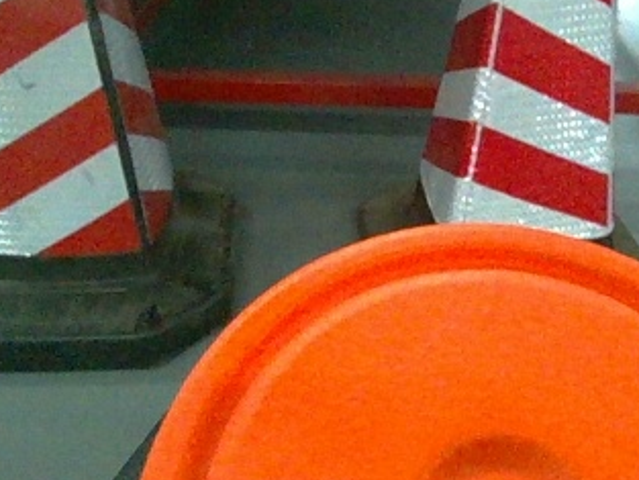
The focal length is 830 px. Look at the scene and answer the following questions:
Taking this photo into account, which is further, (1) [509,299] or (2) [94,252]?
(2) [94,252]

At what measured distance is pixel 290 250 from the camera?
112.1 cm

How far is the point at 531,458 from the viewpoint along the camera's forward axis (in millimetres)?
72

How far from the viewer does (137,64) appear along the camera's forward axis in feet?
3.04

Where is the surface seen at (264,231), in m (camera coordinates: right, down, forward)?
(-0.077, -0.012, 1.159)

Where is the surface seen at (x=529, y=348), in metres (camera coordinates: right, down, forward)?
(0.018, 0.009, 0.070)

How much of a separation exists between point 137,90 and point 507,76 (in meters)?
0.41

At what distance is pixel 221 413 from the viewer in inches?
2.75

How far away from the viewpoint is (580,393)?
70mm

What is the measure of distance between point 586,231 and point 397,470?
0.89m

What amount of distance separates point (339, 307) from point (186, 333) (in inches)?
34.80

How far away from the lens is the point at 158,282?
37.52 inches

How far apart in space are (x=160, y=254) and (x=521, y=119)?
447 millimetres

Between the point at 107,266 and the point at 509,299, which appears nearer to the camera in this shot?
the point at 509,299

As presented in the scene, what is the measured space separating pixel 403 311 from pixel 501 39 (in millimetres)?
817

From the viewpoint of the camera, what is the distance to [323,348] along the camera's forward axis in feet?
0.23

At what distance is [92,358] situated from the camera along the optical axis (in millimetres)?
915

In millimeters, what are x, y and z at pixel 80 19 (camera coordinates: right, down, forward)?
(-237, -220, 816)

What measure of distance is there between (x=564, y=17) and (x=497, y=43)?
0.07 m

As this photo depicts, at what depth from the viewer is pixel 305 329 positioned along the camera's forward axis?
0.07 metres
